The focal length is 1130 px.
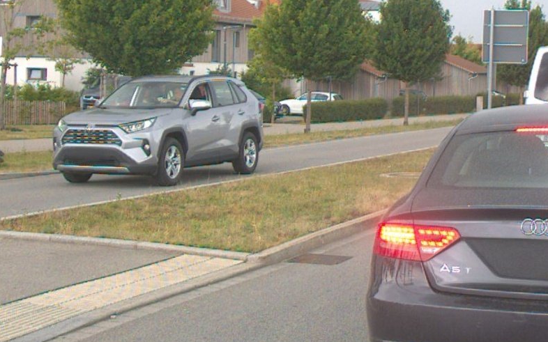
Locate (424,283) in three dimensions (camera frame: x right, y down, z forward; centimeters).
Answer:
(64, 46, 481)

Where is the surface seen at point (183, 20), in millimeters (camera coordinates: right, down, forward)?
(-2443, -3874, 30221)

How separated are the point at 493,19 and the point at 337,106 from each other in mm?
10618

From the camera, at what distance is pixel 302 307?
7948 mm

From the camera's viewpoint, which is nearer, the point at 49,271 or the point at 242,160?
the point at 49,271

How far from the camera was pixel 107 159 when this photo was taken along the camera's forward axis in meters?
16.6

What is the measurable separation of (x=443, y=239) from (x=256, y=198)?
367 inches

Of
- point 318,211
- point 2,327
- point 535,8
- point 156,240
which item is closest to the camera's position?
point 2,327

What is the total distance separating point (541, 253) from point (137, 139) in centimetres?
1238

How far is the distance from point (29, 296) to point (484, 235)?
4291 millimetres

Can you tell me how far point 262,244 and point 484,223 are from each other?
5778 millimetres

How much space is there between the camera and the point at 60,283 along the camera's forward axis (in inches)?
341

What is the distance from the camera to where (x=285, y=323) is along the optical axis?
24.7ft

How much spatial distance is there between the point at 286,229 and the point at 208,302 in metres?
3.27

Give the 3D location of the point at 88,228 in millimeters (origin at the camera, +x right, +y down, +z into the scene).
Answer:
(-1842, 543, 11266)

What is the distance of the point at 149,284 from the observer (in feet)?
28.7

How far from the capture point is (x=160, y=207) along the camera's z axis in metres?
13.3

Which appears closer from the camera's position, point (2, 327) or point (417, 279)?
point (417, 279)

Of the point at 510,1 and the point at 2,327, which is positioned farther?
the point at 510,1

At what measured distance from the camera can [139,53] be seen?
30.1 meters

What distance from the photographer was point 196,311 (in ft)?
25.7

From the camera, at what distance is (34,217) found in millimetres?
12281

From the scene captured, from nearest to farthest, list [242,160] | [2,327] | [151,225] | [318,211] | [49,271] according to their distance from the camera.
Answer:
1. [2,327]
2. [49,271]
3. [151,225]
4. [318,211]
5. [242,160]
